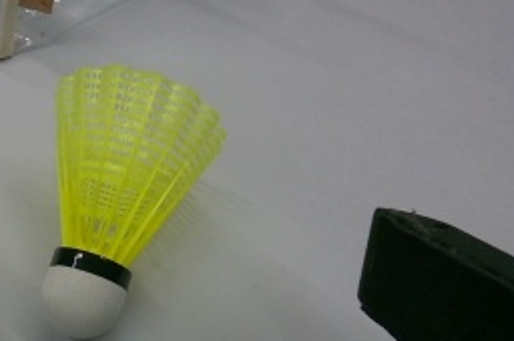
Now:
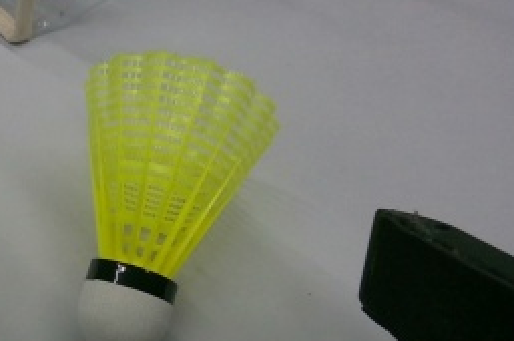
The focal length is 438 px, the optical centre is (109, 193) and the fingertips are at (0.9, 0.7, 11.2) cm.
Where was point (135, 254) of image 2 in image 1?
[93, 242]
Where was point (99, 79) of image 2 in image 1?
[65, 89]
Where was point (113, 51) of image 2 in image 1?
[79, 65]
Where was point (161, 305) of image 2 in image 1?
[115, 289]
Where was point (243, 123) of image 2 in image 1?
[190, 129]
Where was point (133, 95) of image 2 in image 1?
[93, 103]
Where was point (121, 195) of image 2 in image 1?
[81, 191]
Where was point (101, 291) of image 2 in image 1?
[61, 275]
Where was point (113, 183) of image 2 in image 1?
[75, 180]
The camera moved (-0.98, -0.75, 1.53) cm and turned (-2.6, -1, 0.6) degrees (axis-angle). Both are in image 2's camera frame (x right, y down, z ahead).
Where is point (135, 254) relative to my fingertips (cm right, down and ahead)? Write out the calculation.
In image 1: (93, 242)
Lens distortion: small
Corrected for the turn = (93, 242) rotated by (2.6, 1, -0.6) degrees = (101, 222)
Shift in x = 101 - 135 = -34 px
Pixels from centre = 101 - 109 = -8 px
Depth = (focal length * move right - pixels from centre * move ahead) / shift = (438 * (-0.98) - (-8) * 1.53) / (-34) = (-429.24 - (-12.24)) / (-34) = -417 / (-34) = 12.3 cm
Right of the camera = (x - centre x) * depth / focal length = (135 - 109) * 12.3 / 438 = 0.7 cm
Down from the camera = (y - centre y) * depth / focal length = (254 - 193) * 12.3 / 438 = 1.7 cm
Offset = (right, down, depth) - fingertips = (0.7, 1.7, 12.3) - (0.9, 0.7, 11.2) = (-0.2, 1.0, 1.1) cm
If I closed now, would that point be between the fingertips? maybe
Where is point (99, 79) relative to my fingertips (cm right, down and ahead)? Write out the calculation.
In image 1: (65, 89)
Lens distortion: small
Corrected for the turn = (65, 89) rotated by (2.6, 1, -0.6) degrees = (71, 68)
Shift in x = 71 - 99 = -28 px
Pixels from centre = 71 - 109 = -38 px
Depth = (focal length * move right - pixels from centre * move ahead) / shift = (438 * (-0.98) - (-38) * 1.53) / (-28) = (-429.24 - (-58.14)) / (-28) = -371.1 / (-28) = 13.3 cm
Right of the camera = (x - centre x) * depth / focal length = (99 - 109) * 13.3 / 438 = -0.3 cm
Down from the camera = (y - centre y) * depth / focal length = (79 - 193) * 13.3 / 438 = -3.5 cm
Offset = (right, down, depth) - fingertips = (-0.3, -3.5, 13.3) - (0.9, 0.7, 11.2) = (-1.2, -4.2, 2.1) cm
If I closed now, would that point be between the fingertips? no
